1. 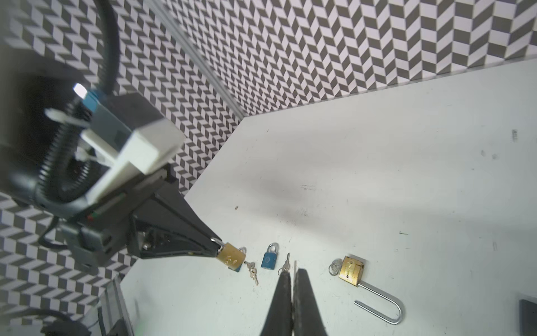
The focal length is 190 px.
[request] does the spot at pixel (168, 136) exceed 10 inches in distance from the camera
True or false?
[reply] False.
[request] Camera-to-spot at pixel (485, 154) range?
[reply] 10.0 inches.
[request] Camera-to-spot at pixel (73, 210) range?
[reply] 5.9 inches.
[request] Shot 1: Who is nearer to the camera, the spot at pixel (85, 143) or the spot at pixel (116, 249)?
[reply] The spot at pixel (85, 143).
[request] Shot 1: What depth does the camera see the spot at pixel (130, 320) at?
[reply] 17.5 inches.
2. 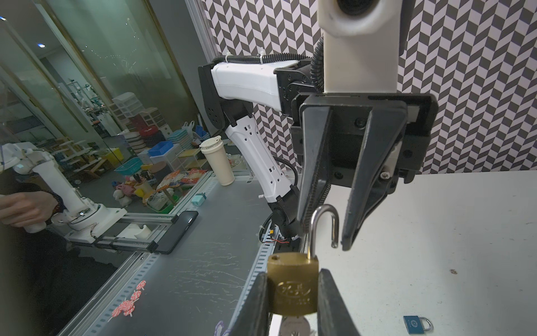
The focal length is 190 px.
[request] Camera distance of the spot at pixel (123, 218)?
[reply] 31.1 inches.
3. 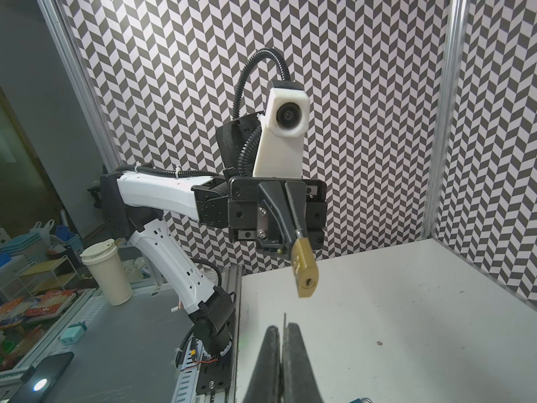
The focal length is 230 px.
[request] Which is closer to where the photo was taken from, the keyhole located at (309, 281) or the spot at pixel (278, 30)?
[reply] The keyhole located at (309, 281).
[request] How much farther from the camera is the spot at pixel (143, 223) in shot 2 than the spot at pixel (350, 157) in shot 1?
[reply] 14.4 inches.
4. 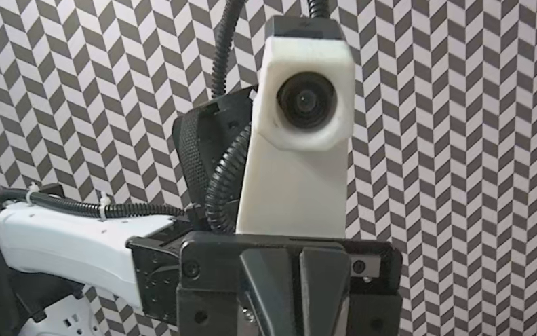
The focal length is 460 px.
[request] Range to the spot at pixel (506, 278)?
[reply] 30.2 inches.
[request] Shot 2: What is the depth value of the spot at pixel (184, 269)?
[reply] 21.1 inches.
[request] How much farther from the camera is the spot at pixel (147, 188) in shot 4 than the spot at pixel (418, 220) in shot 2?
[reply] 9.2 inches.
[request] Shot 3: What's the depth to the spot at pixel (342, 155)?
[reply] 29.3 inches.
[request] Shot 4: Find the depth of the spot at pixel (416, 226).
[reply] 29.6 inches.
